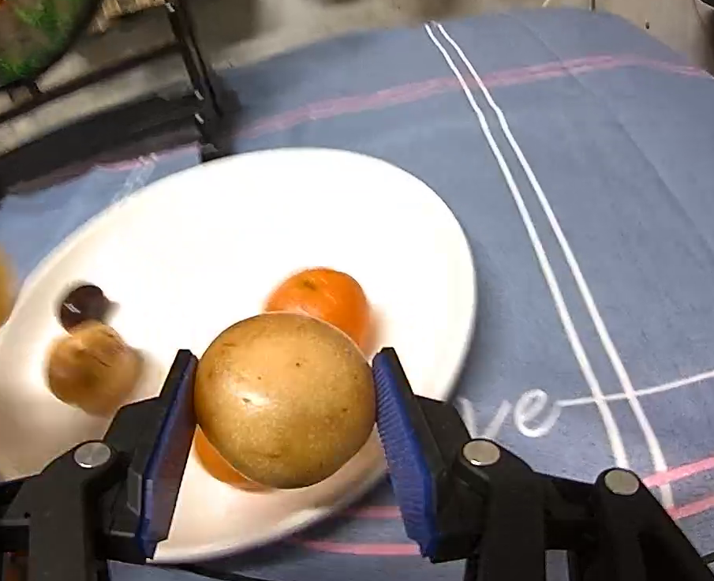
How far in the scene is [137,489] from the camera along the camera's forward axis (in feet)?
0.231

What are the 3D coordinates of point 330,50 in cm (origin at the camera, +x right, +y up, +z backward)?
(-2.4, 27.2, -50.3)

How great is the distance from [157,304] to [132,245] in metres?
0.056

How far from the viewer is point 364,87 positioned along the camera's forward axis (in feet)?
1.323

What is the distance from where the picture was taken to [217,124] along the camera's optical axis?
1.277 ft

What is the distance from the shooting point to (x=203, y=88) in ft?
1.222

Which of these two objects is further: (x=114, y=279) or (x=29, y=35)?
(x=29, y=35)

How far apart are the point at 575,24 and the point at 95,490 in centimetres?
53.9

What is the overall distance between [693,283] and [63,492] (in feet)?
0.793

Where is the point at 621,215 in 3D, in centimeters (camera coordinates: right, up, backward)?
(14.2, 3.6, -22.8)

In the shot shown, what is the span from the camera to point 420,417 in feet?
0.312

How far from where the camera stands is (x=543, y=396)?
175 millimetres

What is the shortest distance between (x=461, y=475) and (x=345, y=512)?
0.097m

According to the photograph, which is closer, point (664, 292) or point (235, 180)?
point (664, 292)

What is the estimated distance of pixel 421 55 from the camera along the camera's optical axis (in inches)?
16.63

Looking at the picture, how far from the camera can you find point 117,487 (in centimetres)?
7.1

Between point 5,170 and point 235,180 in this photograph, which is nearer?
point 235,180
